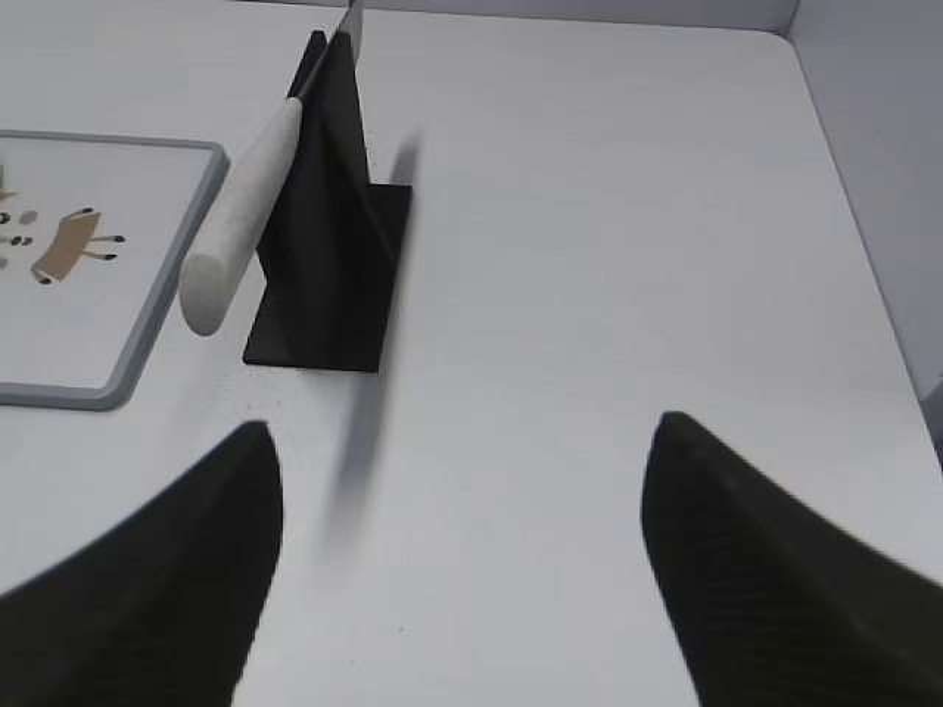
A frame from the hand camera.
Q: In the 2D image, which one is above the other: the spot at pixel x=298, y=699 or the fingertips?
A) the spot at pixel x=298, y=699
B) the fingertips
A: B)
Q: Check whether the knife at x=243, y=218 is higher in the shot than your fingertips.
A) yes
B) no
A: A)
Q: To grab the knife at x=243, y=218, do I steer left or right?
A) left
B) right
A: A)
